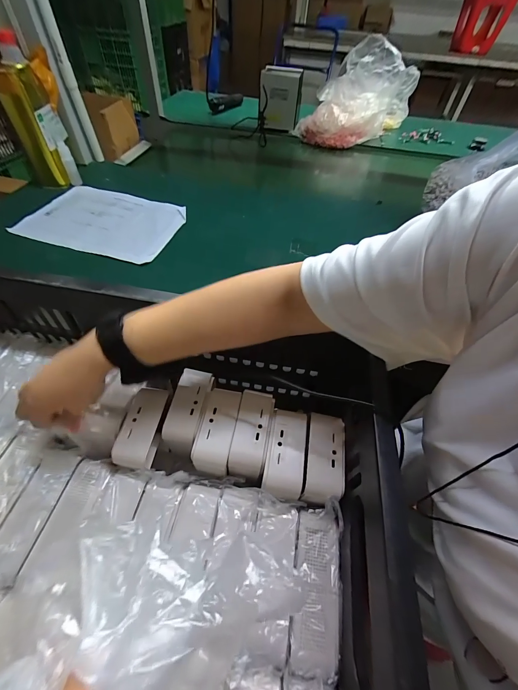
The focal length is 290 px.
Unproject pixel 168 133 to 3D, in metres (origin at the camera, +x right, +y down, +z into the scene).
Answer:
(-0.319, -0.748, 1.034)

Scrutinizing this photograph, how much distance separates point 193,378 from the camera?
0.39m

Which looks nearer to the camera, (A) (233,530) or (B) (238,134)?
(A) (233,530)

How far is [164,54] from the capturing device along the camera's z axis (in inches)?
76.18

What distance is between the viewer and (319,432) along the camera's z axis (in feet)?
1.14

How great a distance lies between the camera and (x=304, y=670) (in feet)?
0.82

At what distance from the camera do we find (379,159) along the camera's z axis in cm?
94.9

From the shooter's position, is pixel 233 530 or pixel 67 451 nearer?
pixel 233 530

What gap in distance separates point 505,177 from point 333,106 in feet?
3.04

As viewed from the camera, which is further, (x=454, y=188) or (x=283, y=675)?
(x=454, y=188)

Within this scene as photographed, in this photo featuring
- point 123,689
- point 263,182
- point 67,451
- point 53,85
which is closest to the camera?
point 123,689

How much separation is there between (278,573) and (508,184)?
29.8 cm

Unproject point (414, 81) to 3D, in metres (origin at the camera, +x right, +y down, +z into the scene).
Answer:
(0.497, -0.848, 0.940)

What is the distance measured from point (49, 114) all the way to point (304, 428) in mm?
798

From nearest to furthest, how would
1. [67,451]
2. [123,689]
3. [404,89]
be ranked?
[123,689], [67,451], [404,89]

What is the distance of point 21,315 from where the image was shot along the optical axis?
0.42m

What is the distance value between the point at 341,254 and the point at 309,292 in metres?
0.04

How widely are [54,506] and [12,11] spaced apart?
2.685 ft

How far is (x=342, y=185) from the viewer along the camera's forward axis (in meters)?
0.93

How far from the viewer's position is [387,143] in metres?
0.97

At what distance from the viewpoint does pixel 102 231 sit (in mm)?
574

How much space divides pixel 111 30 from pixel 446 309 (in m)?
2.18

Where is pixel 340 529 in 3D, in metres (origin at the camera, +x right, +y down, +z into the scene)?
(0.085, 0.192, 0.304)
